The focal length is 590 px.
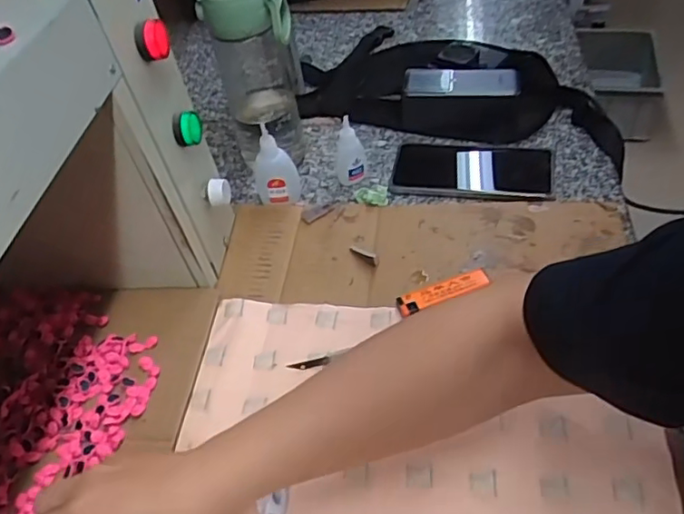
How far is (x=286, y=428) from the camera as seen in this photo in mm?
352

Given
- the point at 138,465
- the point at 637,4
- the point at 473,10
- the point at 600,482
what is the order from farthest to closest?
the point at 637,4
the point at 473,10
the point at 600,482
the point at 138,465

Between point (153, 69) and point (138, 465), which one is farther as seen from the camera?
point (153, 69)

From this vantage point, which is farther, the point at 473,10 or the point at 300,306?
the point at 473,10

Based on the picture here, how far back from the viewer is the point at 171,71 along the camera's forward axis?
1.517ft

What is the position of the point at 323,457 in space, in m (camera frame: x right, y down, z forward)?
(-0.011, 0.119, 0.353)

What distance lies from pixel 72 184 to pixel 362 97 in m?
0.36

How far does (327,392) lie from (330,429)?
21mm

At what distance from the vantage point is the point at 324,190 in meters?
0.63

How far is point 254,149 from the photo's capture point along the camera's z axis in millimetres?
667

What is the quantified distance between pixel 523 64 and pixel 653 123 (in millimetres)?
916

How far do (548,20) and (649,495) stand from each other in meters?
0.61

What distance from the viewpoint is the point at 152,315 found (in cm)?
51.7

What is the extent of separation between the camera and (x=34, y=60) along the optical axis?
1.036 feet

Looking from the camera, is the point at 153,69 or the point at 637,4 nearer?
the point at 153,69

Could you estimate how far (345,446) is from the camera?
355 mm

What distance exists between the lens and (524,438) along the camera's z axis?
0.41 metres

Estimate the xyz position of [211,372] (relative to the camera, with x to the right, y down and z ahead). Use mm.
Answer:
(-107, 95, 486)

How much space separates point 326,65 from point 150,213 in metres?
0.41

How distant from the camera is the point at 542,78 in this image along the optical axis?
658mm

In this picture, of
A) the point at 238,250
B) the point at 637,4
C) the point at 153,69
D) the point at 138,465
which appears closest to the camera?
the point at 138,465

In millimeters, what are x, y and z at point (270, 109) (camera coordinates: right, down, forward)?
(-78, -161, 649)

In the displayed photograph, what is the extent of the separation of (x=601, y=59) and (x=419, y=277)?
4.272ft
